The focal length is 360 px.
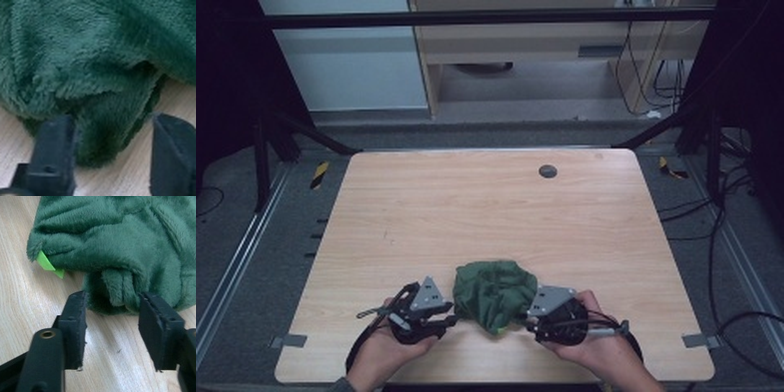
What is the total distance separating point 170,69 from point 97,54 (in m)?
0.029

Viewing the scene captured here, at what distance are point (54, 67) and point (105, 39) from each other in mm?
21

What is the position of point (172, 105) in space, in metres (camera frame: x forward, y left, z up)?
(0.162, -0.033, -0.004)

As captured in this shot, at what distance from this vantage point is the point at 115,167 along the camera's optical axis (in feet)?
0.484

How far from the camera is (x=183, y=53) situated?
12.8 centimetres

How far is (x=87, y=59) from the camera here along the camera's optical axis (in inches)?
4.67

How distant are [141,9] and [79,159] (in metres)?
0.058

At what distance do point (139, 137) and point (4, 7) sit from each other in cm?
7.7

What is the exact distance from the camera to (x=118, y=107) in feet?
0.392

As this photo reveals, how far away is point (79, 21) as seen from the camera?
0.124 meters

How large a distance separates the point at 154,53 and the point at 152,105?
0.122ft

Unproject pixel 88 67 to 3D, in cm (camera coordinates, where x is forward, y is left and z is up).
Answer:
(11.7, 0.3, 1.0)

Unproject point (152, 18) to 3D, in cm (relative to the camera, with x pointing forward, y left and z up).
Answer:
(12.6, -1.9, 2.7)

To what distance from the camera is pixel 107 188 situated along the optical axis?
0.143 m

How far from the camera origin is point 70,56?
115mm

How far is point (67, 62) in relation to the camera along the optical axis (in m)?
0.114

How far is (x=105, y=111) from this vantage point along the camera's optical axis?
0.114 m
